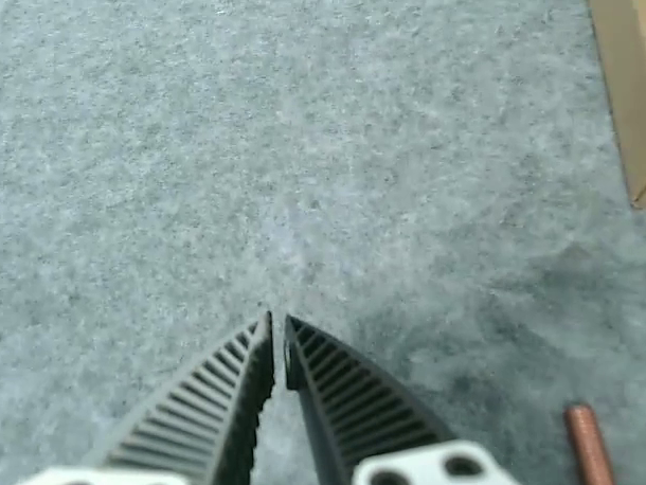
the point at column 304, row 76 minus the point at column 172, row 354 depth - 5 cm
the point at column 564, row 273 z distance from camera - 17 cm
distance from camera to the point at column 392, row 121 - 21 cm
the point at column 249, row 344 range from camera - 12 cm
